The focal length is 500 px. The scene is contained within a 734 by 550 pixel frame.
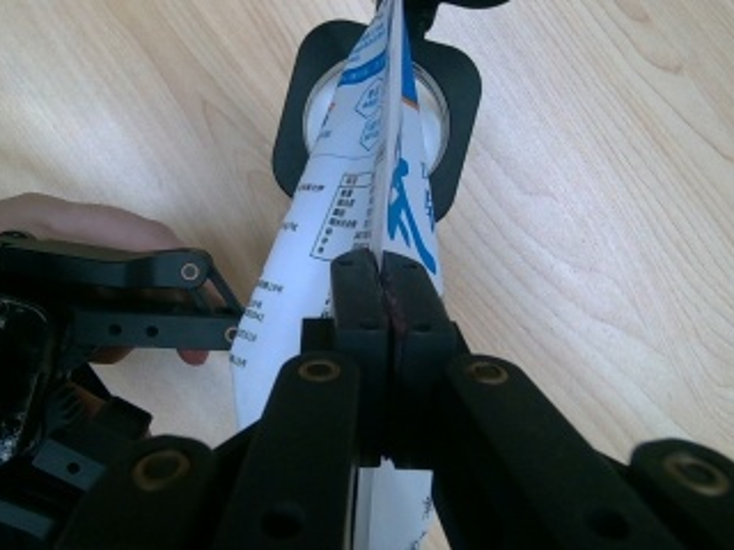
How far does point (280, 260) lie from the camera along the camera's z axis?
0.482ft

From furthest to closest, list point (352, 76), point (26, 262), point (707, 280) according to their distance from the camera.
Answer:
point (707, 280) → point (352, 76) → point (26, 262)

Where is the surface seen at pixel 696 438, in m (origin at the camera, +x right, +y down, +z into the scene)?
(0.186, 0.093, 0.295)

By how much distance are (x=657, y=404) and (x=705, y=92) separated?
175 millimetres

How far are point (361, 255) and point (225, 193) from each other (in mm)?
185

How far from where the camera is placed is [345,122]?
0.152 m

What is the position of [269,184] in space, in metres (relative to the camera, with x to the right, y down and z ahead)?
(-0.054, -0.050, 0.273)

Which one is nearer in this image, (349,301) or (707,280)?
(349,301)

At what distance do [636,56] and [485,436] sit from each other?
292mm

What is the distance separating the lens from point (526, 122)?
280 mm

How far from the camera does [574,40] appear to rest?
0.279 m

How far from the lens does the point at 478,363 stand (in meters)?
0.076

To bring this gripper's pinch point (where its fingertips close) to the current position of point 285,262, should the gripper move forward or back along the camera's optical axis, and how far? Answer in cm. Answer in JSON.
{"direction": "forward", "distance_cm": 3.3}

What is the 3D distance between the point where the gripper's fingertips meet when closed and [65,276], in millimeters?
88

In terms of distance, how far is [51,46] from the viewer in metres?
0.262

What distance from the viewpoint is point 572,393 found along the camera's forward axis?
11.38 inches

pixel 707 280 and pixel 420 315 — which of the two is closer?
pixel 420 315

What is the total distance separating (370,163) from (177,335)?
0.074 m

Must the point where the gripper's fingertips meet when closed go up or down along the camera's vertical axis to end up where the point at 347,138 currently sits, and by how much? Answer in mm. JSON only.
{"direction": "up", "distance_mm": 47}

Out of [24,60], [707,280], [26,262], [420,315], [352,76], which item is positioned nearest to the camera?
[420,315]

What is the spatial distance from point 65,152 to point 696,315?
1.195 ft

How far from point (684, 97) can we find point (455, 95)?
0.553 feet

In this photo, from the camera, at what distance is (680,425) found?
0.294m

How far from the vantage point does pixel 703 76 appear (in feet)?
0.933

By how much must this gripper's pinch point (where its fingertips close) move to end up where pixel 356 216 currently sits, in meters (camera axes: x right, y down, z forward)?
(-0.004, -0.022, 0.020)

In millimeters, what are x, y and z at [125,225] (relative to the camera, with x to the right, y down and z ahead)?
(-88, -18, 175)

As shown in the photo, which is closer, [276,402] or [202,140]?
[276,402]
